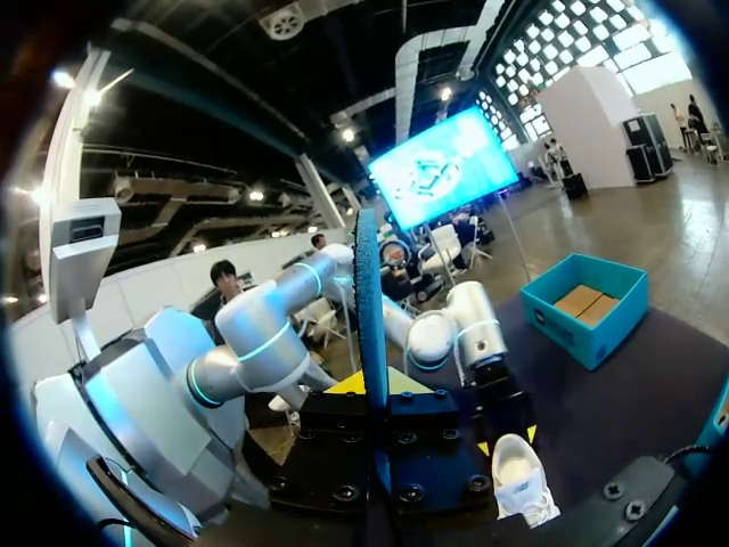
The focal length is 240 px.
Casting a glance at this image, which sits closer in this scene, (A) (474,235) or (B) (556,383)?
(B) (556,383)

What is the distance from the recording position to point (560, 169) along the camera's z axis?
4.607 meters

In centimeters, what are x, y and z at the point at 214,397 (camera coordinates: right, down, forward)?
(-35.4, 25.0, 37.7)

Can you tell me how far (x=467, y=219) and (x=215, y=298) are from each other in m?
3.798

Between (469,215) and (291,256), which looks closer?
(469,215)

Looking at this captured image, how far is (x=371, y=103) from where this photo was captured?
4596mm

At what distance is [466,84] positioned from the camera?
190.91 inches

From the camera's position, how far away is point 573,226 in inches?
112.94

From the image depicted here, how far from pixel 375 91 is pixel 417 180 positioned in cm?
456.0

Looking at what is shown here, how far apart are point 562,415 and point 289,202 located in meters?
6.783

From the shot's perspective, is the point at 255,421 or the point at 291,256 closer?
the point at 255,421

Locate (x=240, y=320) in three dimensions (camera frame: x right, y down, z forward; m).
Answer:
(-0.238, 0.069, 0.357)

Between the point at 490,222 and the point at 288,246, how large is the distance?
5168 millimetres

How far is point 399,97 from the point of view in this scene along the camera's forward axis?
4.529 meters

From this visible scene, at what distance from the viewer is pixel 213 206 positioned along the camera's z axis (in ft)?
13.732

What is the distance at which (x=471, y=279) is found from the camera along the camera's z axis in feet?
11.307

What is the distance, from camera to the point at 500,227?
4988 millimetres
